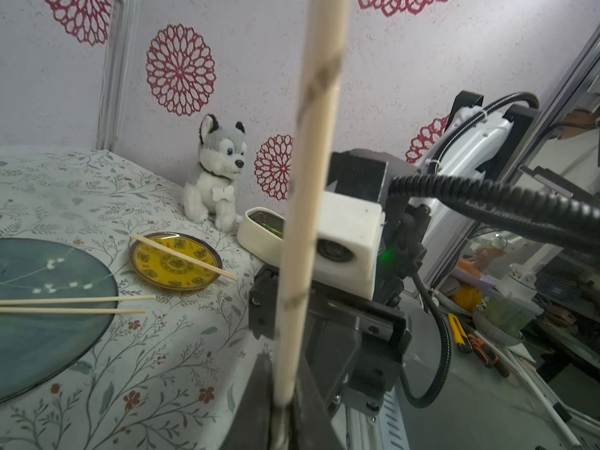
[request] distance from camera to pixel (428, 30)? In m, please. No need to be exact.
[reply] 0.57 m
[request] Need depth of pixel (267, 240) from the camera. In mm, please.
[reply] 544 mm
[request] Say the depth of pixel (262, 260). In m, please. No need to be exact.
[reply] 0.56 m
